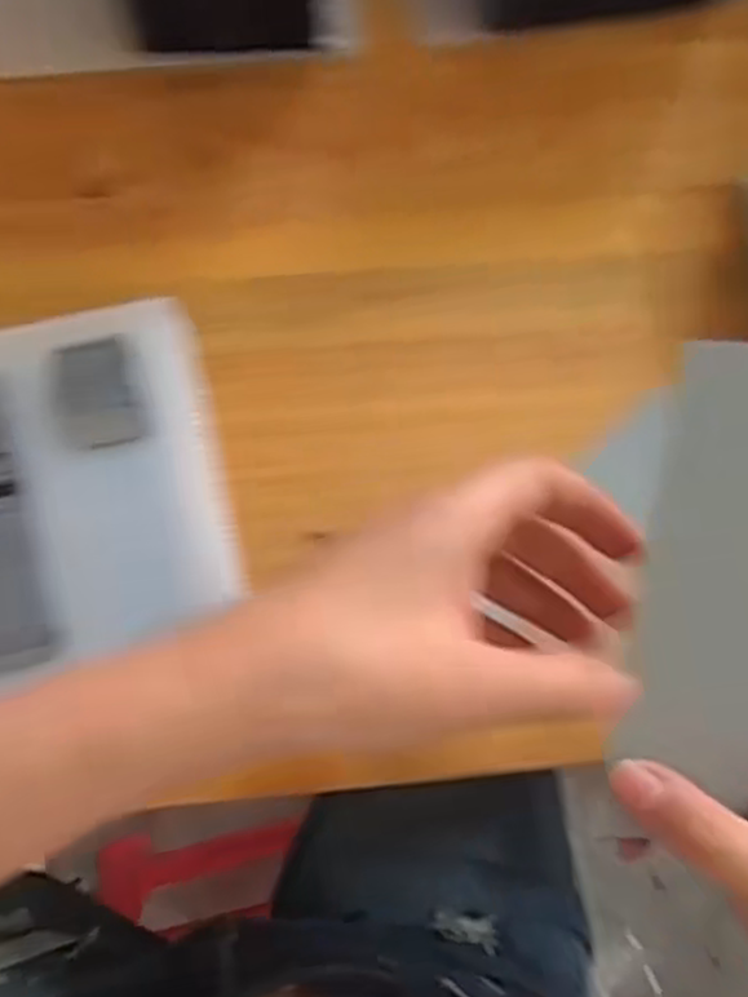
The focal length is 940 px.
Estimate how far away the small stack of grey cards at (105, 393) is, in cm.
35.4
